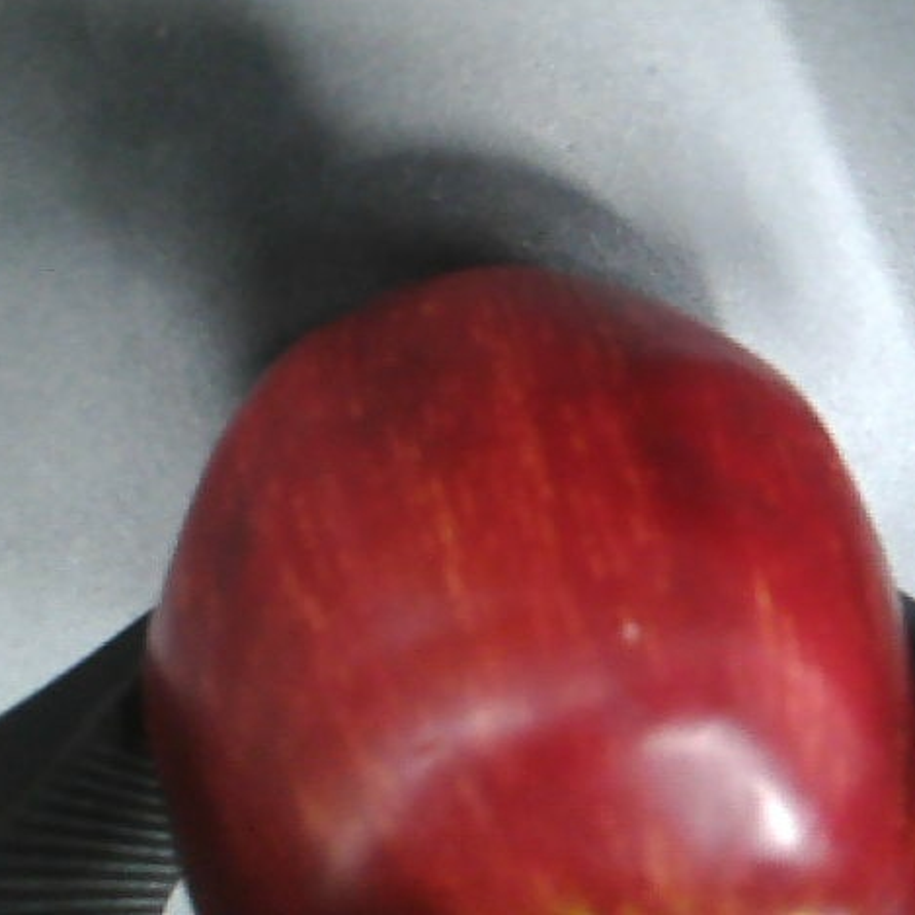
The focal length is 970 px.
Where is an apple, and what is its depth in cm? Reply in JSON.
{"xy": [527, 631], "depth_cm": 7.1}
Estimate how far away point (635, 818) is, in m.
0.07
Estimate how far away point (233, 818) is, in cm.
7.9
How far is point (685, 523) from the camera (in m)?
0.07
